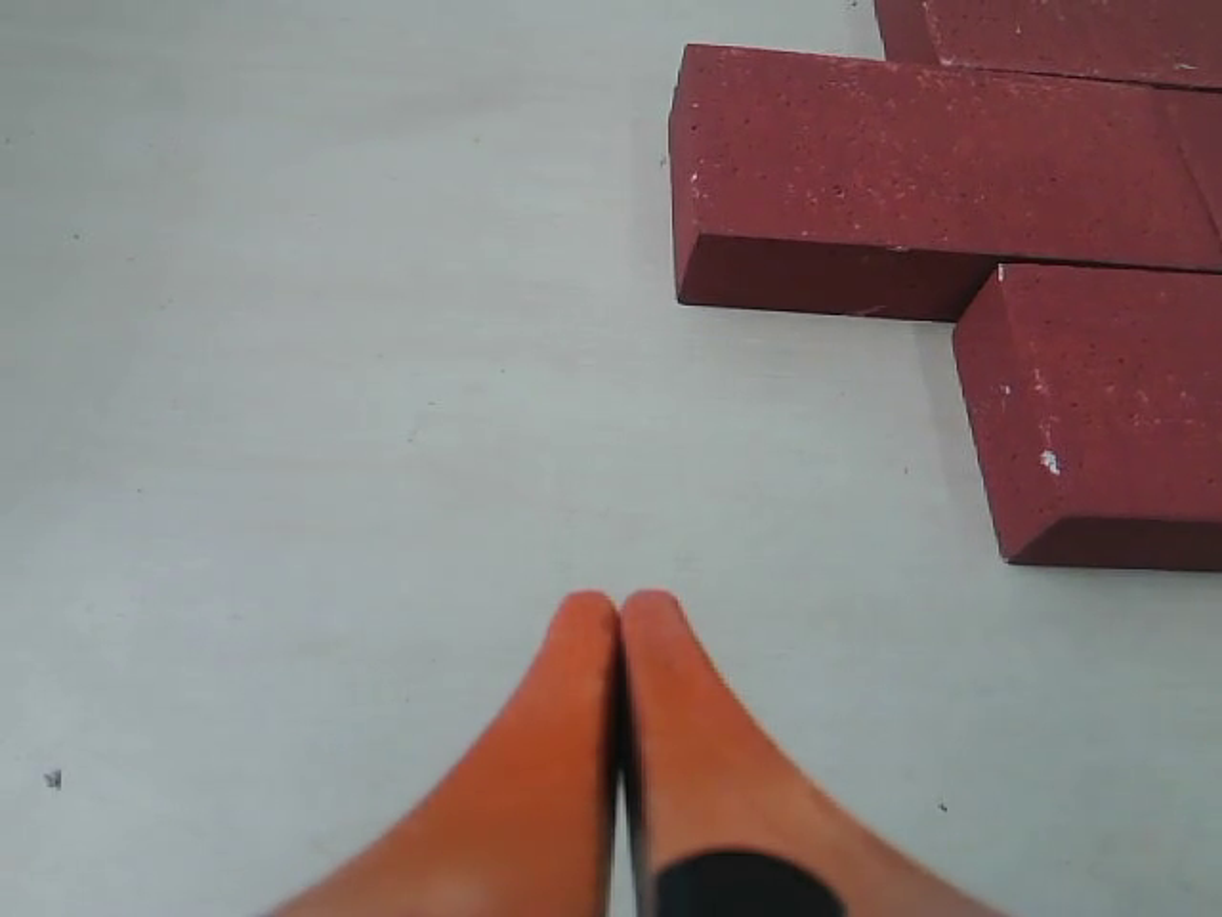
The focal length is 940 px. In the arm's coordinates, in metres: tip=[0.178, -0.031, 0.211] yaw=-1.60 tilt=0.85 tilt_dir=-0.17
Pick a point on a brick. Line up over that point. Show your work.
Brick: pixel (1089, 367)
Spot straight below the gripper: (505, 820)
Error right in the picture: about 0.219 m
Error up in the picture: about 0.165 m
Picture right, in the arm's axes = (cos(yaw), sin(yaw)) = (cos(-1.60), sin(-1.60)) = (-0.029, -1.000)
Picture up, in the arm's axes = (-sin(yaw), cos(yaw)) = (1.000, -0.029)
Move = error right * picture right + error up * picture up = 0.219 * (-0.029, -1.000) + 0.165 * (1.000, -0.029) = (0.159, -0.224) m
New position = tip + move = (0.178, -0.031) + (0.159, -0.224) = (0.337, -0.255) m
Distance to move = sqrt(0.159^2 + (-0.224)^2) = 0.275 m
Lined up already (within 0.02 m)? 0.275 >= 0.02, so no
